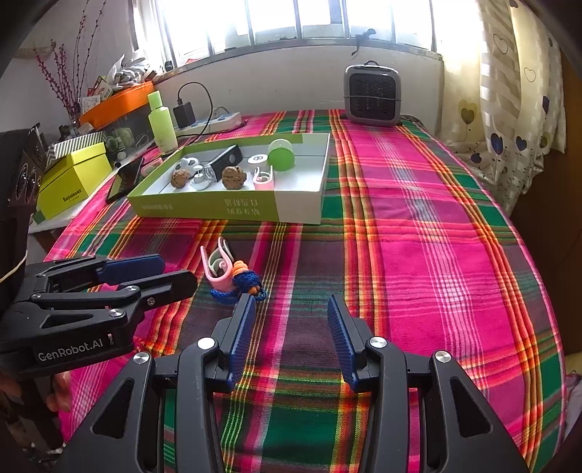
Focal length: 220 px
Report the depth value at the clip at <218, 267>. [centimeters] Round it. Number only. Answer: 17
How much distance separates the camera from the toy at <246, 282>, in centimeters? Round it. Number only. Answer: 15
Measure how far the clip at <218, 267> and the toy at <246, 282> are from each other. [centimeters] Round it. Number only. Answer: 4
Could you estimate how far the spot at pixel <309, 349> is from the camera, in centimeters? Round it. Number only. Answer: 13
